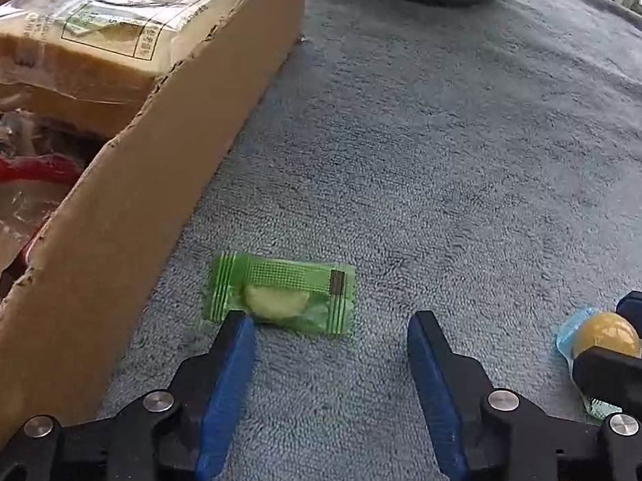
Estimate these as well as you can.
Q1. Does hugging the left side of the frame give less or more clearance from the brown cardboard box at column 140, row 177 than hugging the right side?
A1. less

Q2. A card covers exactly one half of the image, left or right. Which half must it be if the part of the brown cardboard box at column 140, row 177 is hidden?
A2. left

